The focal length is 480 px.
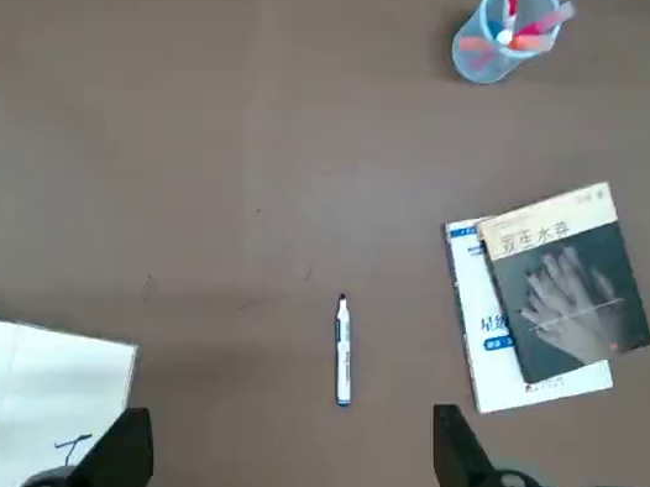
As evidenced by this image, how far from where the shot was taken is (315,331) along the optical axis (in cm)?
59.1

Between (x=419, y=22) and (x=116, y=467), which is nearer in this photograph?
(x=116, y=467)

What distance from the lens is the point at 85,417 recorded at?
56.7 cm

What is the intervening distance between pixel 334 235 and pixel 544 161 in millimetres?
285

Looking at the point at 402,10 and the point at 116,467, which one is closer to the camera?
the point at 116,467

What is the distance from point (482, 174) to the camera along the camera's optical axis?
604 mm

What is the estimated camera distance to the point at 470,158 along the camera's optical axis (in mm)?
604

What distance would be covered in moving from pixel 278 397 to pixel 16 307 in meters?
0.34

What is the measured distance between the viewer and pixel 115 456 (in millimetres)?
115

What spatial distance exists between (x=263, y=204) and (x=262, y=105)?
123 millimetres

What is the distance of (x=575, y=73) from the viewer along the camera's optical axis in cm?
61.2

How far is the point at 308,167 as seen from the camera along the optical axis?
0.59 meters

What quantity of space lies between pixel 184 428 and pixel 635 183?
648 mm

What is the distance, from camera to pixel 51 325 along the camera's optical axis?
57.5 cm

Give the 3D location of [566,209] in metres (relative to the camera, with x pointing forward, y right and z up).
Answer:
(0.580, 0.294, 0.041)

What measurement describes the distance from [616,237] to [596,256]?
33mm

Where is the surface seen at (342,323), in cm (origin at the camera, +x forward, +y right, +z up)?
(58.6, 2.2, -9.8)

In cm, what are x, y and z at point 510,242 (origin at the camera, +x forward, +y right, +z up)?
(58.0, 22.5, 0.1)

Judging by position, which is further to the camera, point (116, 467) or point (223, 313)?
point (223, 313)

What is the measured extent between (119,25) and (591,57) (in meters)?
0.60

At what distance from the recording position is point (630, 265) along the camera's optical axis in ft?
1.91
